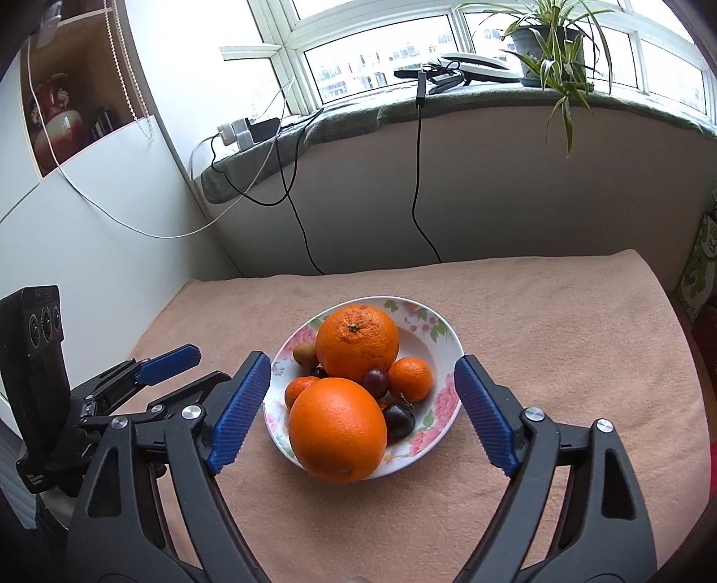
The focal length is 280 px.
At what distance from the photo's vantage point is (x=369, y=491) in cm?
16.2

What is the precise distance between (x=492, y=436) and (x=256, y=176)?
0.480 metres

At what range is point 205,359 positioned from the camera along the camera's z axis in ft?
1.078

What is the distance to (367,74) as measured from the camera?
91.9 centimetres

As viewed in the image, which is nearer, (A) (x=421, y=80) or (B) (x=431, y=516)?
(B) (x=431, y=516)

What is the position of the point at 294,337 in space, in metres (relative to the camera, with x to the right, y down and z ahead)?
(-0.067, 0.055, 0.272)

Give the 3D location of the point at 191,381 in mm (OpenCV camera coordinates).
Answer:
(-228, 132, 305)

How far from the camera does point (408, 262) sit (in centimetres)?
49.7

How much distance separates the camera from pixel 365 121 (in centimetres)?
36.1

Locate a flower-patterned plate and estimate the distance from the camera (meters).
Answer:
[430, 323], 0.238 meters

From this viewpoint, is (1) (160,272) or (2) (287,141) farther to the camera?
(1) (160,272)

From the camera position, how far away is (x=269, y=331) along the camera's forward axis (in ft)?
1.100

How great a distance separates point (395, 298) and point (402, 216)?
217 mm

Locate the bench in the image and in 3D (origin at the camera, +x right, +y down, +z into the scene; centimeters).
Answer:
(560, 341), at (18.5, 5.4, 20.2)

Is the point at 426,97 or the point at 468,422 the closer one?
the point at 468,422

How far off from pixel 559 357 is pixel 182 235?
0.684 m

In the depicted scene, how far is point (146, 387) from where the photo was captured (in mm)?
314

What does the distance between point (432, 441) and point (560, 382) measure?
0.405ft

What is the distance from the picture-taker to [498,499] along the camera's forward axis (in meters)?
0.127
